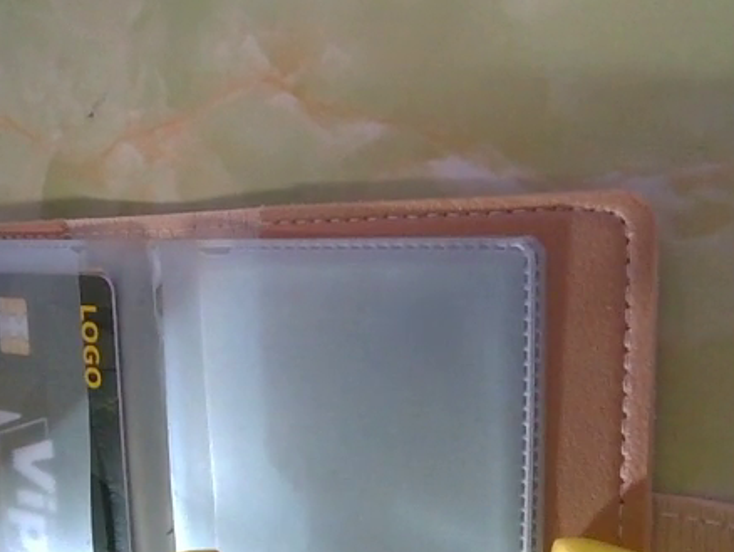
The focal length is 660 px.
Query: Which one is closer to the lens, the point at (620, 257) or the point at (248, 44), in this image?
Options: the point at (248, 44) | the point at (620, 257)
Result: the point at (620, 257)
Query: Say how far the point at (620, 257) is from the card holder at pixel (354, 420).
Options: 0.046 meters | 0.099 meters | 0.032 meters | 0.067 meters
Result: 0.046 meters
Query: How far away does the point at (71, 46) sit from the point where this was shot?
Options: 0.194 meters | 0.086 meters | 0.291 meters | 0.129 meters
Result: 0.129 meters
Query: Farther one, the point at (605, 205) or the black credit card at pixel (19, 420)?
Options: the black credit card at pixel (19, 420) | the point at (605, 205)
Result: the black credit card at pixel (19, 420)
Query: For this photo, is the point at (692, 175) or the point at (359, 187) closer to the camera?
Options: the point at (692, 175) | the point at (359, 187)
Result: the point at (692, 175)
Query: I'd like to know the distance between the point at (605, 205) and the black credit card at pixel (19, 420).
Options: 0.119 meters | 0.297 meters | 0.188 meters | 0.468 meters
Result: 0.119 meters
